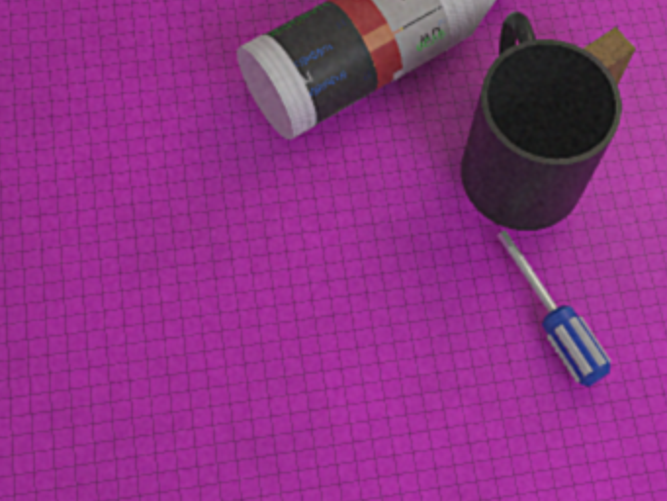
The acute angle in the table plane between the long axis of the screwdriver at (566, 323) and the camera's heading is 32°.
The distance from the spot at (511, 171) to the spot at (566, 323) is 0.09 m.
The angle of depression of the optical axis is 68°.
